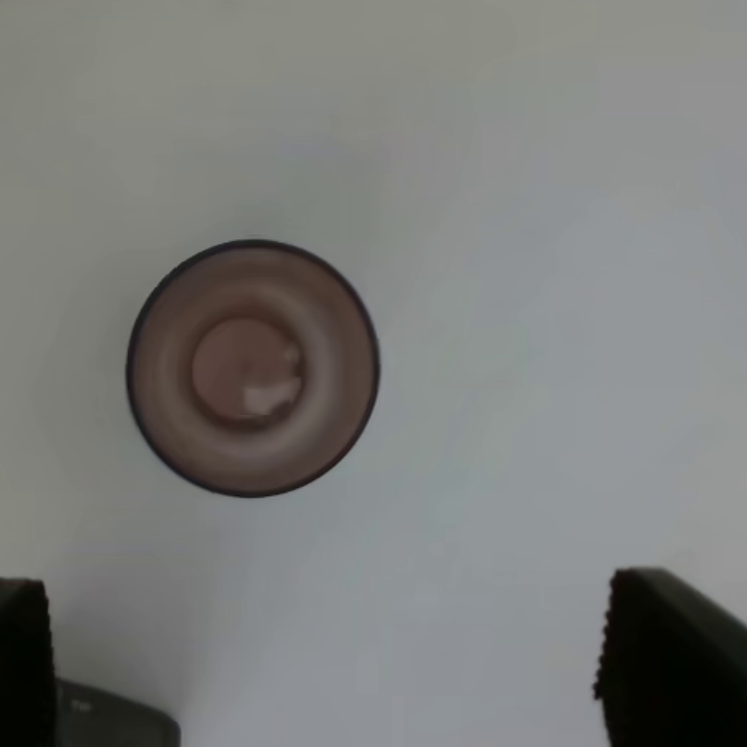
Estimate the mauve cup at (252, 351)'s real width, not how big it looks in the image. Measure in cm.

7

